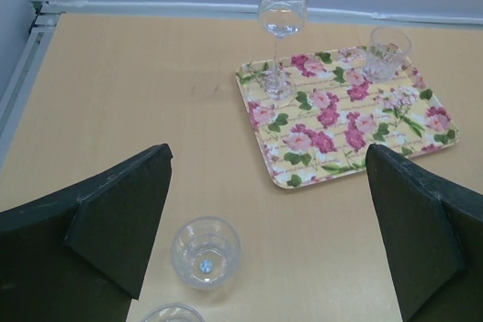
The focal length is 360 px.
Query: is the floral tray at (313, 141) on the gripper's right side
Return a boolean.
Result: true
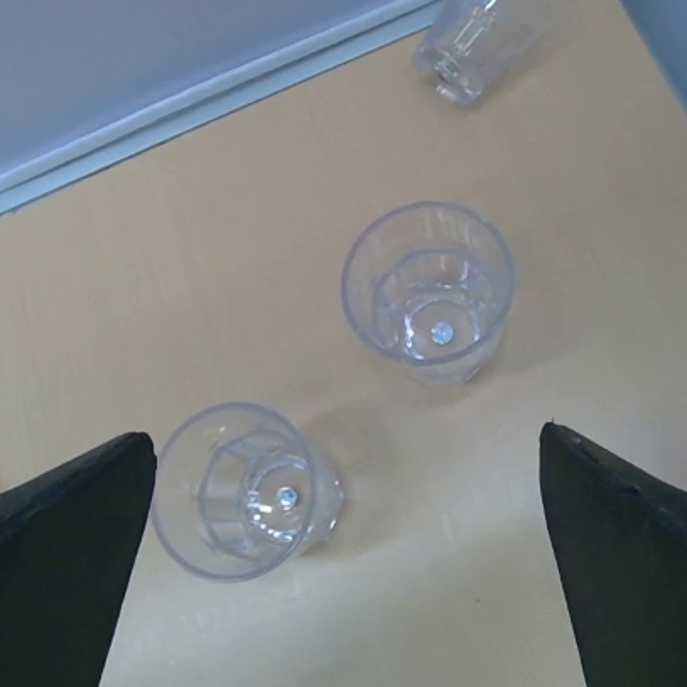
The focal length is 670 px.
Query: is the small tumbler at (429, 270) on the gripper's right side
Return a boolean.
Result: true
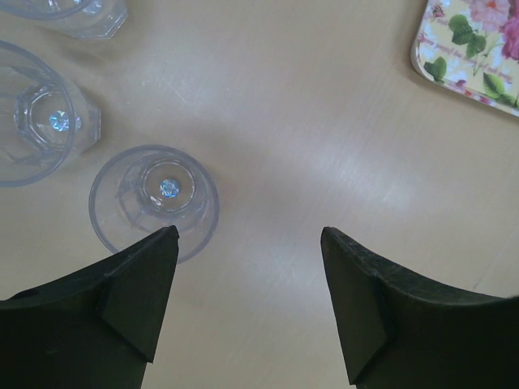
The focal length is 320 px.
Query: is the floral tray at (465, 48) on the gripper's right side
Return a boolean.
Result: true
